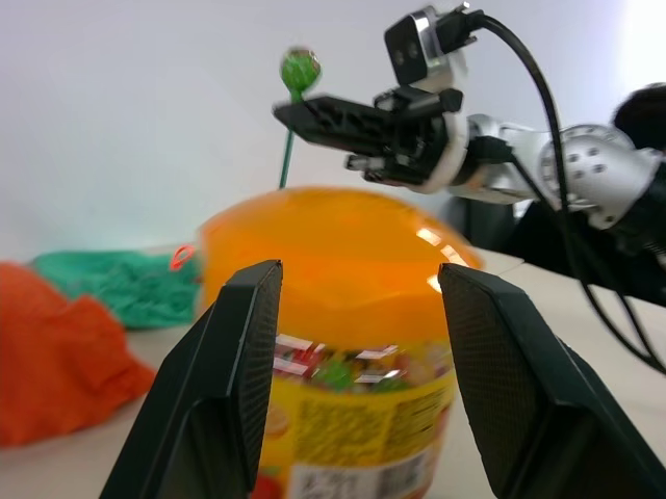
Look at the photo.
Can you tell how far the surface at 5,323 is from the camera, in centimetres? Leave out the unit.
Answer:
30.5
What depth would a depth sensor at the camera report for the surface at 66,379, in centimetres? Leave out the unit.
Answer:
29.7
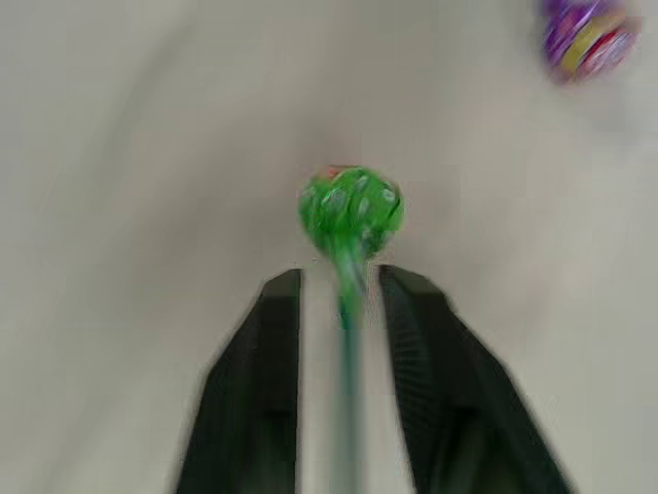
Can you tell how far the surface at 294,279 is from the camera, in centimetres? Leave out the unit.
Answer:
8.3
What depth would a depth sensor at the camera report for the surface at 410,449, in centimetres? Leave out the unit.
Answer:
7.3
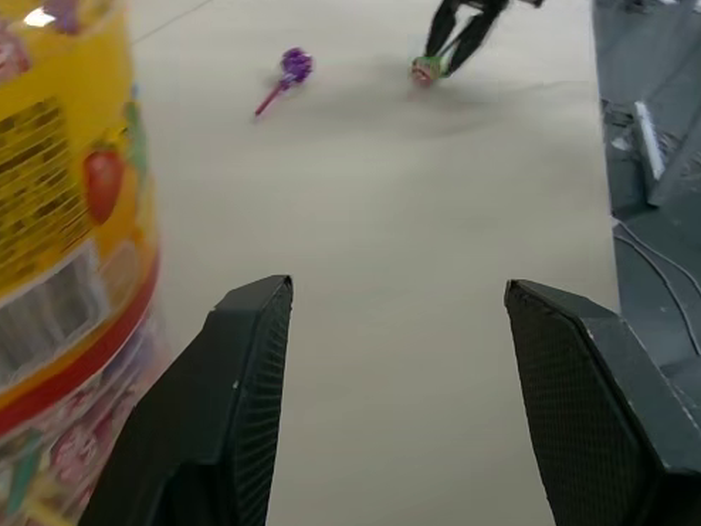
Can you tell how far the surface at 63,14 is from the camera, in centimetres? Leave out the unit.
Answer:
9.0
What depth would a depth sensor at the camera report for the surface at 606,353, in centimetres? Leave out the unit.
Answer:
6.9
